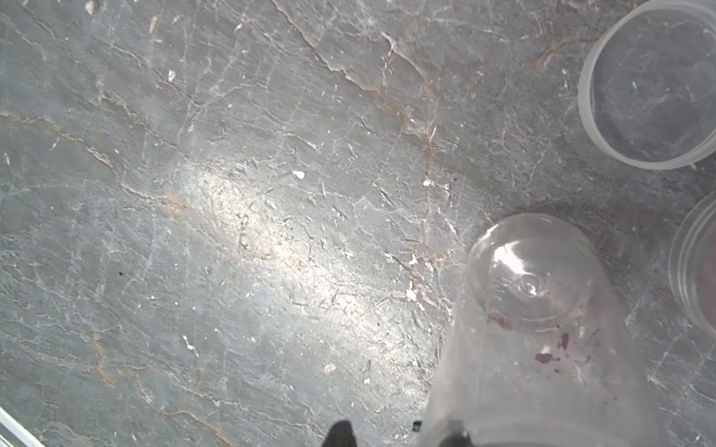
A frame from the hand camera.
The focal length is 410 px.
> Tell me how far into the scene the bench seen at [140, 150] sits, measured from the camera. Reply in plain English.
The camera sees the bench seen at [140, 150] at a depth of 0.21 m.
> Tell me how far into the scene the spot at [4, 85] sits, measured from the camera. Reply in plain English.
The camera sees the spot at [4, 85] at a depth of 0.22 m.
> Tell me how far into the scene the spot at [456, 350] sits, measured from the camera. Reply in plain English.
The camera sees the spot at [456, 350] at a depth of 0.18 m.
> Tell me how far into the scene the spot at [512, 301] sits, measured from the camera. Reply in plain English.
The camera sees the spot at [512, 301] at a depth of 0.17 m.
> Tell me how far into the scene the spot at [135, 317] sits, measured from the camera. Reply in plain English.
The camera sees the spot at [135, 317] at a depth of 0.23 m.
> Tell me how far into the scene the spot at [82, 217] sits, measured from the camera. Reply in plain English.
The camera sees the spot at [82, 217] at a depth of 0.22 m.
